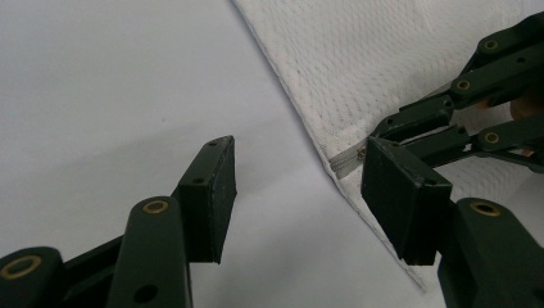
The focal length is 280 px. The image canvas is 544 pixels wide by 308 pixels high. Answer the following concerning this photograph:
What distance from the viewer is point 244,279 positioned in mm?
122

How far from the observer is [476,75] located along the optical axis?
0.459 ft

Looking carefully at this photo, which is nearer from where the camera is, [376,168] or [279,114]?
[376,168]

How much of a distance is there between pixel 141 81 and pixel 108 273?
0.10 meters

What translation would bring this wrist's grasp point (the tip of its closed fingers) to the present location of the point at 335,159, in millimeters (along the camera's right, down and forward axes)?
(25, 1, 40)

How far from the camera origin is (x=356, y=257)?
0.14 meters

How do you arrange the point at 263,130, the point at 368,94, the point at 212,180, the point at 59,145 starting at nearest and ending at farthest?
the point at 212,180 → the point at 59,145 → the point at 263,130 → the point at 368,94

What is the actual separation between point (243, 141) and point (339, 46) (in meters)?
0.09

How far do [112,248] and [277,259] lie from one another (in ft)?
0.26

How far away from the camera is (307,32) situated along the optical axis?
17.2 centimetres

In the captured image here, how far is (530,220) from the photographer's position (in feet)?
0.64

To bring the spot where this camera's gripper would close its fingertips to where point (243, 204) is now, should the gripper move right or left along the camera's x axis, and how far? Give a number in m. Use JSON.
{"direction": "left", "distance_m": 0.024}

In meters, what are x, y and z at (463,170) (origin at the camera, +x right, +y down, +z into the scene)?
(0.127, 0.010, 0.183)

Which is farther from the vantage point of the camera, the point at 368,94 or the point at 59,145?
the point at 368,94

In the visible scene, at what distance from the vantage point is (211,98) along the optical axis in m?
0.14

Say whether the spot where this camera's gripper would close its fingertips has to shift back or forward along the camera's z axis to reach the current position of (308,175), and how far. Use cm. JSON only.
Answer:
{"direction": "forward", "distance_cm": 3.5}

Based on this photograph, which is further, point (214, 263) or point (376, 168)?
point (214, 263)

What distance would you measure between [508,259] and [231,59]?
0.14 m

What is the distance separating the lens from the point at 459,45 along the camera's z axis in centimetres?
21.3

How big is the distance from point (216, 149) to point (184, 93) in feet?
0.19

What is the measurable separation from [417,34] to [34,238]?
0.840 ft

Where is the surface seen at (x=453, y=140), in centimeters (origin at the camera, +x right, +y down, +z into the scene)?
(8.9, -0.7, 13.5)

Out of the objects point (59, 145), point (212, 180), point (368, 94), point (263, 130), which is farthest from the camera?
point (368, 94)

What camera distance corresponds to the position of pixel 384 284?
0.14m

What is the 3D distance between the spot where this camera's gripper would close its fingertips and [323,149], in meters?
0.04

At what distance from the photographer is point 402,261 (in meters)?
0.15

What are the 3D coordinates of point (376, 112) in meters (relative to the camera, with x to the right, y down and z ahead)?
(0.063, -0.025, 0.167)
